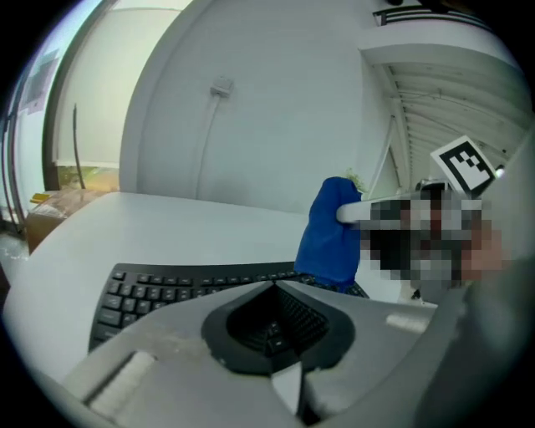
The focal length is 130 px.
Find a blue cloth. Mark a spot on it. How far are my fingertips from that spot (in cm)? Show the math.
Where the fingertips would meet: pixel (279, 274), depth ≈ 11.0 cm
Blue cloth: pixel (329, 247), depth ≈ 13.7 cm
Ahead = object depth - fingertip depth = 13.7 - 11.0 = 2.7 cm
Right of the fingertips ≈ 6.0 cm
Down from the fingertips ≈ -1.7 cm
Total distance = sqrt(ahead^2 + right^2 + down^2) = sqrt(2.7^2 + 6.0^2 + (-1.7)^2) = 6.8 cm
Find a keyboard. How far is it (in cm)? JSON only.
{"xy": [192, 282], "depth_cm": 14.0}
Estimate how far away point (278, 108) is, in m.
0.534
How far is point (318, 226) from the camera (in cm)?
15.2
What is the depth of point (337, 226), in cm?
14.1
